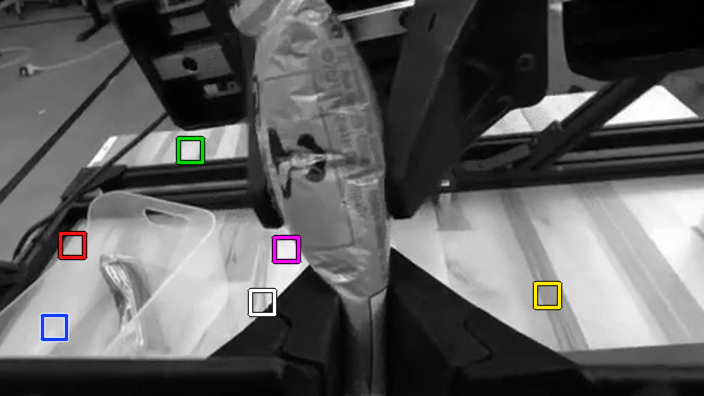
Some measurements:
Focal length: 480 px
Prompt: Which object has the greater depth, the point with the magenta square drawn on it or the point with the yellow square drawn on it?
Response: Depth comparison of the point with the magenta square drawn on it and the point with the yellow square drawn on it: the farther is the point with the magenta square drawn on it.

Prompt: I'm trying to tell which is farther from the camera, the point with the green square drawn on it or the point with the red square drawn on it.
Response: Between the point with the green square drawn on it and the point with the red square drawn on it, the more distant from the lens is the point with the green square drawn on it.

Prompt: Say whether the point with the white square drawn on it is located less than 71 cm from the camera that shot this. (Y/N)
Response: Y.

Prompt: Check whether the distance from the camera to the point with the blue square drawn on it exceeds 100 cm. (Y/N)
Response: N.

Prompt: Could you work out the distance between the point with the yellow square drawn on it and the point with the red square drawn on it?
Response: The distance of the point with the yellow square drawn on it from the point with the red square drawn on it is about 47.0 cm.

